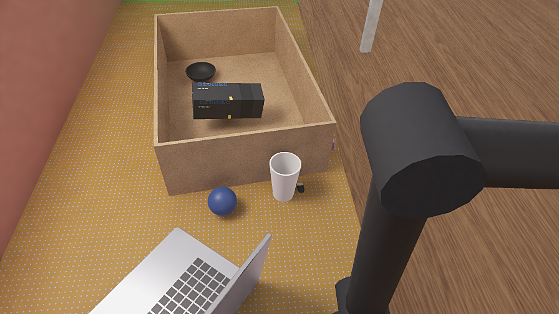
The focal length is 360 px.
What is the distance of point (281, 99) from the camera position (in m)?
1.14

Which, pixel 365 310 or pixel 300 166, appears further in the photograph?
pixel 300 166

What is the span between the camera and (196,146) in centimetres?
77.8

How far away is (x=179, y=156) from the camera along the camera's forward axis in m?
0.79

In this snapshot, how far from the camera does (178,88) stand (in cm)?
116.2

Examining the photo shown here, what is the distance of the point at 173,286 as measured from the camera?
71.2 centimetres

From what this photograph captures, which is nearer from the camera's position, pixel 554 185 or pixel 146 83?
pixel 554 185

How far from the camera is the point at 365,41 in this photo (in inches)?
101.36

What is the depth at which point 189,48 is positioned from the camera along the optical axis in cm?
125.0

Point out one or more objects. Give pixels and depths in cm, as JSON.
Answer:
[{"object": "bowl", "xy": [200, 71], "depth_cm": 122.1}, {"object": "cup", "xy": [284, 181], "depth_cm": 80.7}, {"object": "box", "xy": [227, 100], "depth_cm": 93.8}, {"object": "ball", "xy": [222, 200], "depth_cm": 79.7}]

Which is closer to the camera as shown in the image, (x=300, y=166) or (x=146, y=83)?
(x=300, y=166)

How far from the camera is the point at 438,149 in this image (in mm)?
241

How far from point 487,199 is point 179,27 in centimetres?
158.3

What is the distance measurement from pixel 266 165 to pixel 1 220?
57.0 centimetres

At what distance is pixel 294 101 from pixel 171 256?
0.61 m

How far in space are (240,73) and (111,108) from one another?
0.42 meters

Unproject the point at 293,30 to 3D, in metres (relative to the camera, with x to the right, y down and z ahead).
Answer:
(0.056, -0.509, 1.457)

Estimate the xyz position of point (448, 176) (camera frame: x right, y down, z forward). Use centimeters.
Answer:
(11.8, 1.4, 25.3)
